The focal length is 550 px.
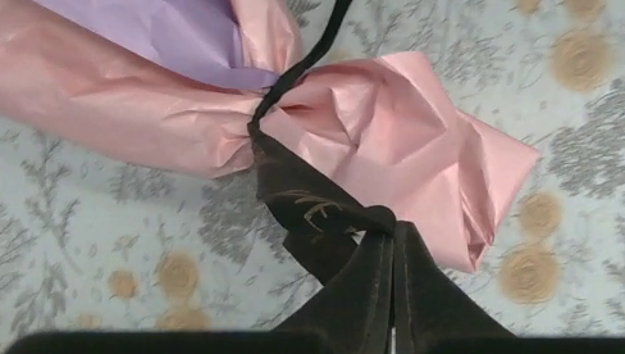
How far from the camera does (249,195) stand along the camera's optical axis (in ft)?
1.270

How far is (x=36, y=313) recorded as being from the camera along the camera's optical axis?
420 mm

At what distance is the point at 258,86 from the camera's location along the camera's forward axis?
309 mm

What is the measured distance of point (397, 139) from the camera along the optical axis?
0.919 ft

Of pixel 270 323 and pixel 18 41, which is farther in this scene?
pixel 270 323

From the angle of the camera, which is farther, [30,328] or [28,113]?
[30,328]

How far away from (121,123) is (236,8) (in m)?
0.086

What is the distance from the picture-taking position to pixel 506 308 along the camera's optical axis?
35.7 centimetres

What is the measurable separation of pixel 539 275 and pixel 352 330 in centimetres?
31.4

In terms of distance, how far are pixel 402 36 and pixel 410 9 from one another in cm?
1.9

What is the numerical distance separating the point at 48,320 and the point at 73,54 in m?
0.207

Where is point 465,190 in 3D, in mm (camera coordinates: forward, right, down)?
(295, 84, 8)

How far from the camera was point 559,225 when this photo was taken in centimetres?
34.8

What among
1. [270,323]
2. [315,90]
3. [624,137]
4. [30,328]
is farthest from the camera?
[30,328]

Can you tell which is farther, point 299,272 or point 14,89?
point 299,272

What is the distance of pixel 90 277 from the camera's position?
1.349ft

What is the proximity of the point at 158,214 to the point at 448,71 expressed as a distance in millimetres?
221

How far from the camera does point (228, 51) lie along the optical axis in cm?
30.4

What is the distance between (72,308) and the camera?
1.360 ft

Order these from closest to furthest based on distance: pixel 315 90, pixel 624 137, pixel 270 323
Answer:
pixel 315 90
pixel 624 137
pixel 270 323

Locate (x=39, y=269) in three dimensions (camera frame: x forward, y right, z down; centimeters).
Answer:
(41.8, -18.6, 6.4)

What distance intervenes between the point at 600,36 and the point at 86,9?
30.1 centimetres

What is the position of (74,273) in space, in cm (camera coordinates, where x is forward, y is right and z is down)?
(41.3, -16.1, 6.6)
